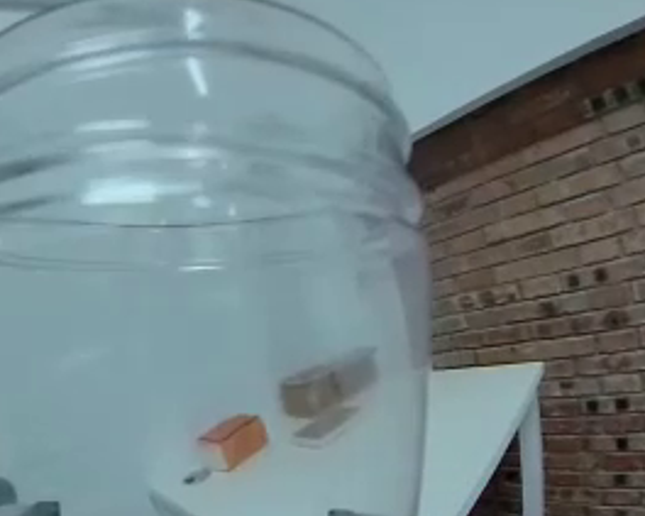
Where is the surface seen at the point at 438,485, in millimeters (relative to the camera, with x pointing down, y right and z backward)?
(308, 182, -482)

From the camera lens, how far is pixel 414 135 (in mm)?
1103

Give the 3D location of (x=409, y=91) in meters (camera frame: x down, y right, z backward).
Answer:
(-0.460, 0.256, -1.058)

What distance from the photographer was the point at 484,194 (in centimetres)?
110.8

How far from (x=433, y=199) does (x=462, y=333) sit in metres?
0.421

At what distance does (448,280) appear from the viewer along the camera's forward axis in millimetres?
1207

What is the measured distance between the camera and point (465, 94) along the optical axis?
97.1cm

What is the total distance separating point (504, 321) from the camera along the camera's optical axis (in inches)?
43.56

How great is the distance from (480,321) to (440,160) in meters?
0.491

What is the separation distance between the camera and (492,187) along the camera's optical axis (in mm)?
1093

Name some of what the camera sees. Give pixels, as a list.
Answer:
- cup (177, 328)

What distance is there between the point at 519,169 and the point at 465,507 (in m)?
0.890

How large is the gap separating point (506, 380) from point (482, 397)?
10.6cm

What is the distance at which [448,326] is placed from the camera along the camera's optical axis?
1.218 meters

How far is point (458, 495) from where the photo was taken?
0.447 m
